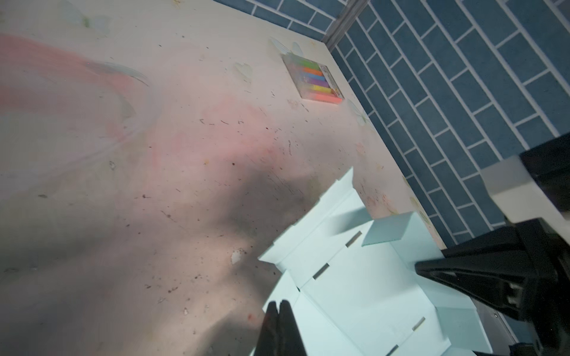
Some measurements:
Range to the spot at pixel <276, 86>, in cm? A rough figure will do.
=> Approximately 38 centimeters.
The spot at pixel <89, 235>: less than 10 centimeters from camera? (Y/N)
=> N.
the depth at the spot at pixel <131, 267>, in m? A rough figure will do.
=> Approximately 0.16 meters.
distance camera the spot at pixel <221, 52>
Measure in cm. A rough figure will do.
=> Approximately 33 centimeters.
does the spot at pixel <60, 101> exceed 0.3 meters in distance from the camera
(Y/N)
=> N.
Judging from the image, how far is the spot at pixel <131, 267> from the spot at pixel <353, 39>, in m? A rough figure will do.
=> Approximately 0.78 meters.
